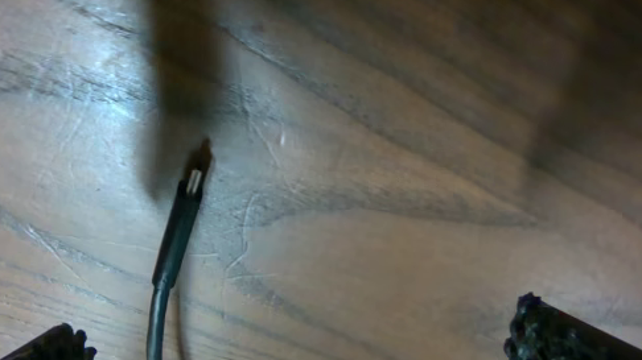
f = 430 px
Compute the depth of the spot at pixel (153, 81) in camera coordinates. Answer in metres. The spot at pixel (153, 81) sits about 0.094 metres away.
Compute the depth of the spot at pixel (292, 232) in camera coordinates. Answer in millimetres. Its depth is about 122 millimetres.
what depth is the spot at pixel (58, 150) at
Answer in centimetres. 10.3 centimetres, roughly.
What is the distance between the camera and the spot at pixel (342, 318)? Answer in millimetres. Close to 145 millimetres.
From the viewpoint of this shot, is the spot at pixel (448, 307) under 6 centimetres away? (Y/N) N
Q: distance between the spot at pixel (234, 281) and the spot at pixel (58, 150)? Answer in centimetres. Just about 6.3 centimetres.
